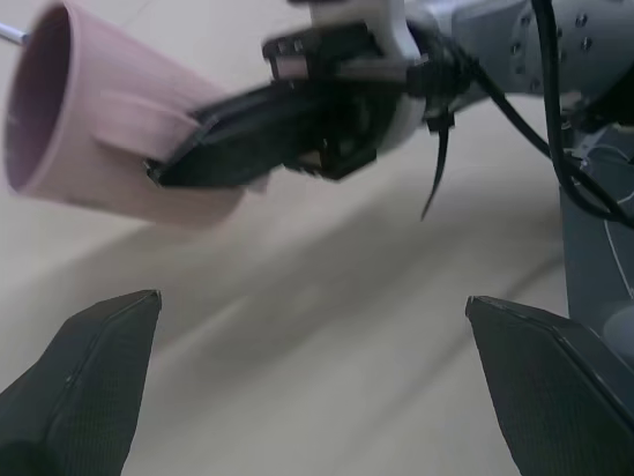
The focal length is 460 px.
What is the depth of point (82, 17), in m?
0.162
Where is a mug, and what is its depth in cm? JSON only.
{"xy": [98, 135], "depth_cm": 16.2}
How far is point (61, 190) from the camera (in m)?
0.172
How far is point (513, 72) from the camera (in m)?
0.229
